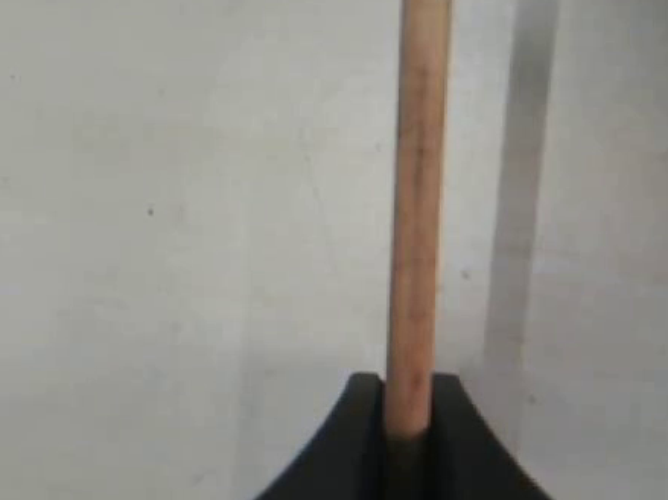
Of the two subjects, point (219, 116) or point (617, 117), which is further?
point (219, 116)

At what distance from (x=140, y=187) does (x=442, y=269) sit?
6.0 cm

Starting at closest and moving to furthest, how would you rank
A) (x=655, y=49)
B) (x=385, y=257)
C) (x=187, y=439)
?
1. (x=655, y=49)
2. (x=385, y=257)
3. (x=187, y=439)

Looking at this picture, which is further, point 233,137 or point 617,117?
point 233,137

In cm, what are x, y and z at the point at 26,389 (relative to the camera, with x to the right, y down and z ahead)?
(-6.5, 3.0, 16.5)

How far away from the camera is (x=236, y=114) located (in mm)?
137

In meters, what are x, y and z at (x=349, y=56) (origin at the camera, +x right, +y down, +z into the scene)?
(0.003, -0.033, 0.128)

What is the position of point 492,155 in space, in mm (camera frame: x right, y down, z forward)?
(26, -16, 123)

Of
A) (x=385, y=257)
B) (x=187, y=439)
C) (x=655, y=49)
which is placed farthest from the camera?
(x=187, y=439)

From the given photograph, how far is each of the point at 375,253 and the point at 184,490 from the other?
65mm

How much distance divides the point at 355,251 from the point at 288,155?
0.069 feet

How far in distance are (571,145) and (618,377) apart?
3.9 cm

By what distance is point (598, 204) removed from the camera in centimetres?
11.8

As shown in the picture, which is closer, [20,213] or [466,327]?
[466,327]

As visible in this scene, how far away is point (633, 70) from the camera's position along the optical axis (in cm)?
11.3

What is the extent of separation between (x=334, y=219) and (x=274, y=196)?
0.47 inches

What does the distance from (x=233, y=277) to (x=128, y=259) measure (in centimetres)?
2.3

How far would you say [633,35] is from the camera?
4.42 inches

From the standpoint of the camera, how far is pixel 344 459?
0.088 m

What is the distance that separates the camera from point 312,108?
132 mm

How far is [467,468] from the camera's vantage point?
0.281 feet

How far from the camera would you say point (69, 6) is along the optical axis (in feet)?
0.476

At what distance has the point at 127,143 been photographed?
0.480 ft
